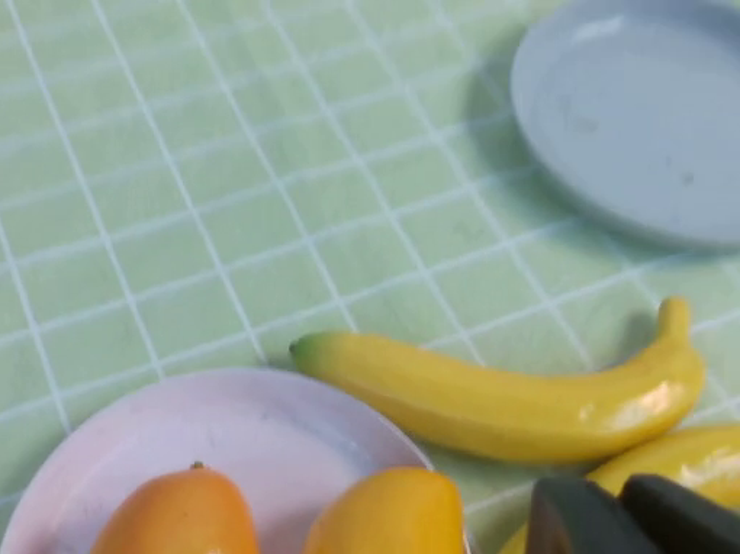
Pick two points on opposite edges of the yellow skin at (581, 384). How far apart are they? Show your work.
Physical size ≈ 14.6 cm
Edges: (370, 405), (704, 372)
Size in the image = √((704 − 370)² + (405 − 372)²) = 336 px
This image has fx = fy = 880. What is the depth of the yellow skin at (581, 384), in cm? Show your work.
Depth = focal length × physical size / size in the image = 880 × 14.6 / 336 = 38.2 cm
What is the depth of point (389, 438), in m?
0.377
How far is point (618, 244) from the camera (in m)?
0.454
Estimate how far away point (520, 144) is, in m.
0.486
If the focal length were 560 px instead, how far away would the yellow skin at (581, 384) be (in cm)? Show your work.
Depth = focal length × physical size / size in the image = 560 × 14.6 / 336 = 24.3 cm
